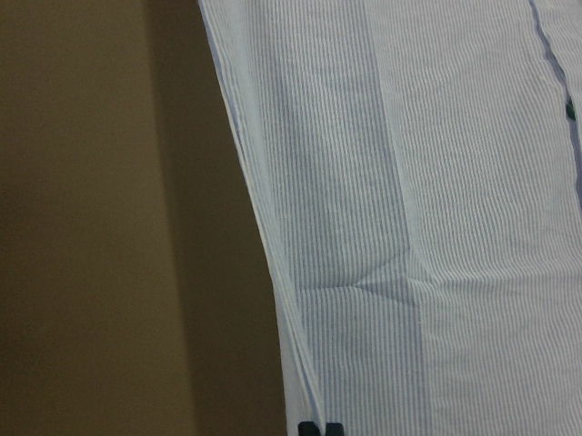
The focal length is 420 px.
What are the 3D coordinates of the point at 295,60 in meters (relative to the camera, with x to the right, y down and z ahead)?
(0.002, -0.098, 0.259)

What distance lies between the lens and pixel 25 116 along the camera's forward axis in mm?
224

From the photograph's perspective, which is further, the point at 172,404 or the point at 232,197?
the point at 232,197

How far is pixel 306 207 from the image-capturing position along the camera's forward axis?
0.780 ft

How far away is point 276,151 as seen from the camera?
9.64 inches

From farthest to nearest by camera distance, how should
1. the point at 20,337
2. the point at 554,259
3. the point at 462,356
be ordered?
1. the point at 554,259
2. the point at 462,356
3. the point at 20,337

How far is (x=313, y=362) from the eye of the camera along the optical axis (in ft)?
0.716

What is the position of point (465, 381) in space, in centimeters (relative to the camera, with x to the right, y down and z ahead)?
(9.5, 8.8, 23.2)

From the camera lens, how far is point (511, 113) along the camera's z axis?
0.281 metres

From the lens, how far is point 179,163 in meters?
0.234

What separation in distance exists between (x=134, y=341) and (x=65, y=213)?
7.4 centimetres

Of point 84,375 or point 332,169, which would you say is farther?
point 332,169

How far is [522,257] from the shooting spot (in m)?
0.257

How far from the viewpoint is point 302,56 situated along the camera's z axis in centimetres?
26.1

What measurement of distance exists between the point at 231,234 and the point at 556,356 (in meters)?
0.201

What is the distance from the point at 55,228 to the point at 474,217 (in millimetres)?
235

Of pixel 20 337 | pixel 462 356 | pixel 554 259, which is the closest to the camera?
pixel 20 337

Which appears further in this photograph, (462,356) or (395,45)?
(395,45)

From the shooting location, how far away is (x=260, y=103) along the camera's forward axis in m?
0.250

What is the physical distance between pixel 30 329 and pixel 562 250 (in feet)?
0.994

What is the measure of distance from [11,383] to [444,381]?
8.44 inches

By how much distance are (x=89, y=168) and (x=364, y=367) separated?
7.07 inches

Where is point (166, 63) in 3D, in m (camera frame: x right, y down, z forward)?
(-0.073, -0.092, 0.247)
